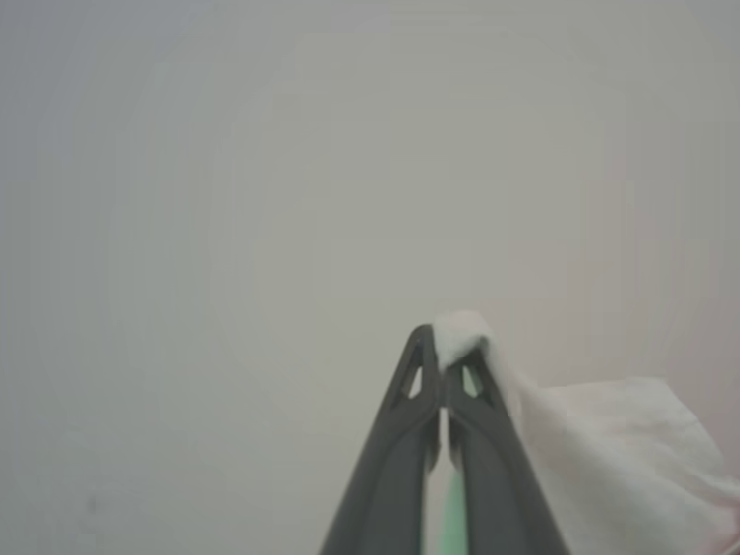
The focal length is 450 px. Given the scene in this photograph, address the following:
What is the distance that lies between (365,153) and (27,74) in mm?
226

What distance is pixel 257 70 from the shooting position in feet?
1.077

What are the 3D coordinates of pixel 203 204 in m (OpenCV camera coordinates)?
(-0.110, -0.049, 0.331)

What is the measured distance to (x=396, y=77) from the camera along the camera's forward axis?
326 mm

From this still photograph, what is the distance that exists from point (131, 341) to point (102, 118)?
15.0cm

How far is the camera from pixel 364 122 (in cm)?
32.6

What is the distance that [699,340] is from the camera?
31.5 cm

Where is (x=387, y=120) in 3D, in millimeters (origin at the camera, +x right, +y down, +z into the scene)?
(14, -111, 325)

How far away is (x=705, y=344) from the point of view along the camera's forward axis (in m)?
0.314

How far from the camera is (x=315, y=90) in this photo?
1.073 feet

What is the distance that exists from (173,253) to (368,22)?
20.9 centimetres

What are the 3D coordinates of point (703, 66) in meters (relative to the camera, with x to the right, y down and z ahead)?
(0.253, -0.163, 0.308)

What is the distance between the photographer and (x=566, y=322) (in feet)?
1.067

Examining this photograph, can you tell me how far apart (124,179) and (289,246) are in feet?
0.380

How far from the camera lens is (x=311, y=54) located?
0.328 m

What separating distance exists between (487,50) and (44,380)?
1.236 feet

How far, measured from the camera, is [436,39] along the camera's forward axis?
327 mm

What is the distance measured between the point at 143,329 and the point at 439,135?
24.2cm
